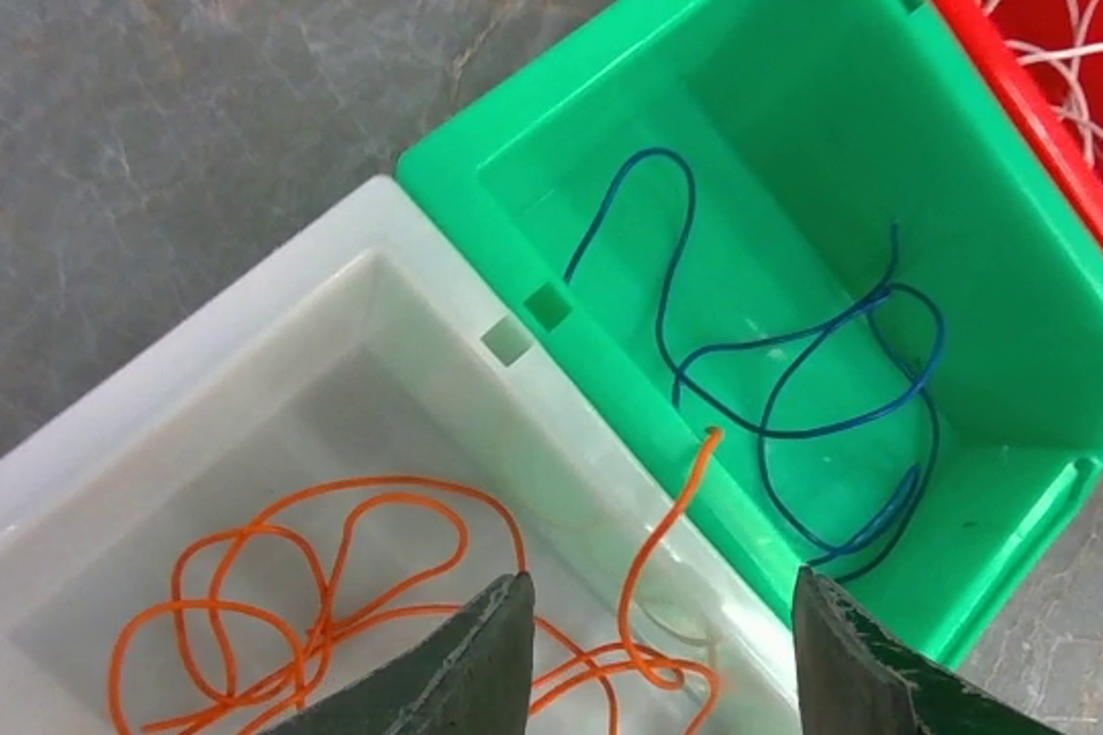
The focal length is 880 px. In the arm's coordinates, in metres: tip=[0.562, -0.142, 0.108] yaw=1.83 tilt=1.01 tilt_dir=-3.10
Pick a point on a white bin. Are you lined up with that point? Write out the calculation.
White bin: at (356, 368)
Where the gripper would land if lowered straight down: (555, 587)
Gap right in the picture ≈ -0.051 m
Gap up in the picture ≈ 0.054 m
Picture right, in the arm's axes = (cos(yaw), sin(yaw)) = (cos(1.83), sin(1.83)) = (-0.256, 0.967)
Picture up, in the arm's axes = (-sin(yaw), cos(yaw)) = (-0.967, -0.256)
Move = gap right * picture right + gap up * picture up = -0.051 * (-0.256, 0.967) + 0.054 * (-0.967, -0.256) = (-0.039, -0.063) m
Target = tip + move = (0.562, -0.142) + (-0.039, -0.063) = (0.523, -0.205) m
Distance to move = sqrt((-0.039)^2 + (-0.063)^2) = 0.074 m
Lined up (within 0.02 m)? 0.074 >= 0.02, so no
